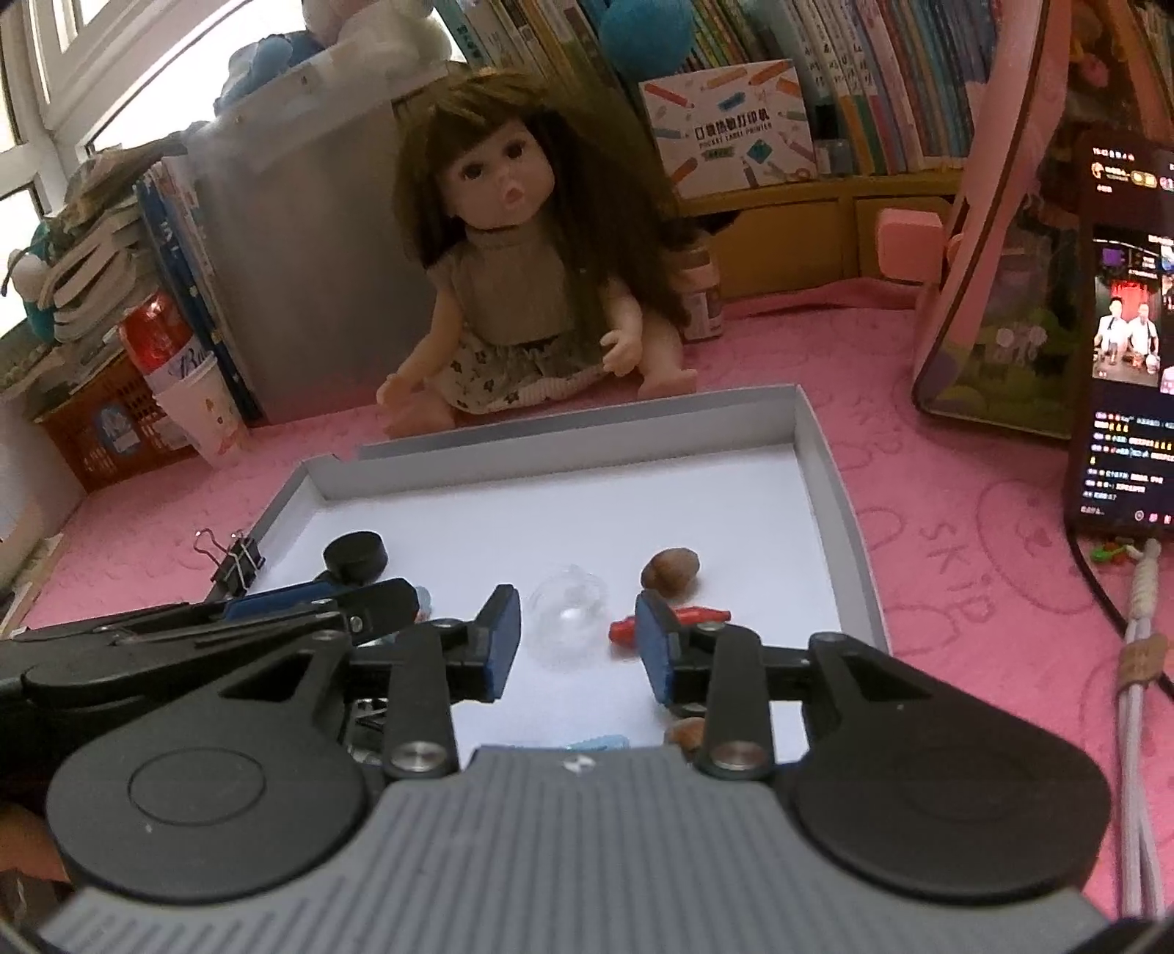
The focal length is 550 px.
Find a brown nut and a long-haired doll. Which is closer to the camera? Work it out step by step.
Brown nut: pixel (670, 571), depth: about 20.9 cm
Long-haired doll: pixel (536, 210), depth: about 30.5 cm
Depths: 20.9 < 30.5
Closer: brown nut
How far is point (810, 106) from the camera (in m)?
0.313
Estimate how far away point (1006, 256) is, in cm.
17.7
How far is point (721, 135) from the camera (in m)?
0.335
